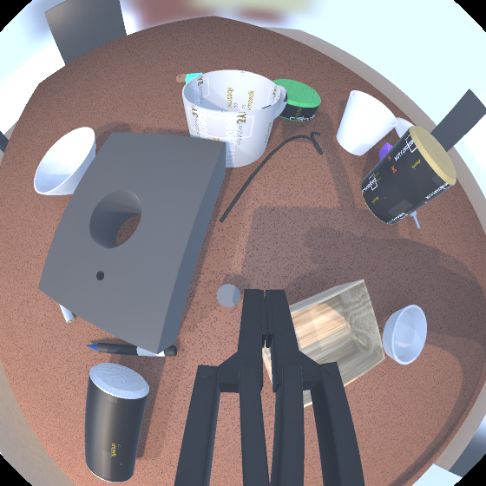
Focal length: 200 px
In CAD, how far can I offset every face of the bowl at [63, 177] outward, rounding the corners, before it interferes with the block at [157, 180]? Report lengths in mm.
11 millimetres
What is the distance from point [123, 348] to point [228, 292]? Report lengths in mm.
111 millimetres
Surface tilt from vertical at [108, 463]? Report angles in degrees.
70°
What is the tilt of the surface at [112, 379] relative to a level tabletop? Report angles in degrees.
90°
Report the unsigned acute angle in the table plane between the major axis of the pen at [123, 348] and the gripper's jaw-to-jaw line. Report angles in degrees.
9°
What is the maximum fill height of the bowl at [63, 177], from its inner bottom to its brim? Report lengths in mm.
44 millimetres
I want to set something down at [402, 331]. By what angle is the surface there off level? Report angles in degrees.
0°
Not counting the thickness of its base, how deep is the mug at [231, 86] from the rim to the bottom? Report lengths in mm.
71 millimetres
